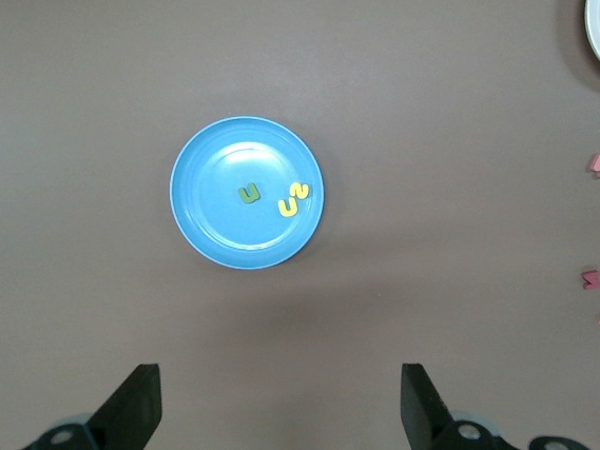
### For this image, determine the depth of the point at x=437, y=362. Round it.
approx. 59 cm

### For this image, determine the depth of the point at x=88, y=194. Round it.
approx. 55 cm

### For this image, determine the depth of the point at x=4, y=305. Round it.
approx. 58 cm

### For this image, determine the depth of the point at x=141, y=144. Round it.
approx. 54 cm

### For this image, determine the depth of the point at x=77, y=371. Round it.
approx. 60 cm

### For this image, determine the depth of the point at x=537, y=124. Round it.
approx. 53 cm

